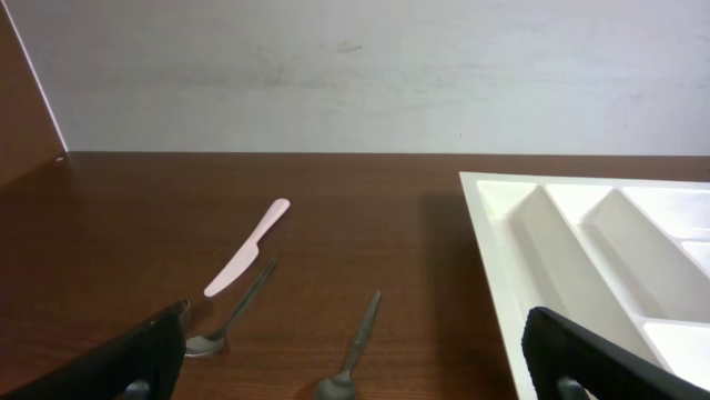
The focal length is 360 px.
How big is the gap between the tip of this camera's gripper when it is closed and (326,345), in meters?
0.209

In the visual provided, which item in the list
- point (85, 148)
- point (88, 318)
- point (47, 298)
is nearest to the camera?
point (88, 318)

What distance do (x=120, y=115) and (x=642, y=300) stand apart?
2.462ft

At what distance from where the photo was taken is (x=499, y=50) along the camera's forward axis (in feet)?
1.747

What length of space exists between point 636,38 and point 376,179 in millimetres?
429

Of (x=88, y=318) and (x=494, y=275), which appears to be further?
(x=88, y=318)

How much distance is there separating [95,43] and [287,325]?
0.544 m

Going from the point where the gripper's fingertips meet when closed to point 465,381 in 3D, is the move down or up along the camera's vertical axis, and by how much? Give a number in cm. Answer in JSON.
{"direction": "down", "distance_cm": 9.6}

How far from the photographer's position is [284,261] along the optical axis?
1.230ft

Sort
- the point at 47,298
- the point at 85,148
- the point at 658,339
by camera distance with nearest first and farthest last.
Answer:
the point at 658,339, the point at 47,298, the point at 85,148

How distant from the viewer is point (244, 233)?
0.419 metres

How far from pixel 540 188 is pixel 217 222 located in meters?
0.386

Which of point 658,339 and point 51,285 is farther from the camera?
point 51,285

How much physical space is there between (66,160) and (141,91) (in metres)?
0.184

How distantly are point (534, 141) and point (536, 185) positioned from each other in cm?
21.6

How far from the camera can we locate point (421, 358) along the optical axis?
0.904 ft

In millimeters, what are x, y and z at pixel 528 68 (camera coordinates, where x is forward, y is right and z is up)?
(543, 261, 201)

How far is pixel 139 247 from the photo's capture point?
1.307 feet

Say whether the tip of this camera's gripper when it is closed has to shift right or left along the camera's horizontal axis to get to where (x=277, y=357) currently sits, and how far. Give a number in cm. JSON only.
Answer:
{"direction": "left", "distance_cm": 6.0}

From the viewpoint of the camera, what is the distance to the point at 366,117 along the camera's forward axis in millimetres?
589

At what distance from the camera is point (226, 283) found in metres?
0.345

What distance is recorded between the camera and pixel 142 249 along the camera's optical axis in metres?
0.396

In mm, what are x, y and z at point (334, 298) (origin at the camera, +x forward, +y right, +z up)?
(330, -20, -89)

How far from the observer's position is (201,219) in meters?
0.446

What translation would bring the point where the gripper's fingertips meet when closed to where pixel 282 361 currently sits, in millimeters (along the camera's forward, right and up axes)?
(179, -56, -89)

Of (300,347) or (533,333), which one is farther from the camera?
(300,347)

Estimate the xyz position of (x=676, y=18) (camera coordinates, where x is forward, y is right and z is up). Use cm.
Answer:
(50.3, 45.0, 25.7)
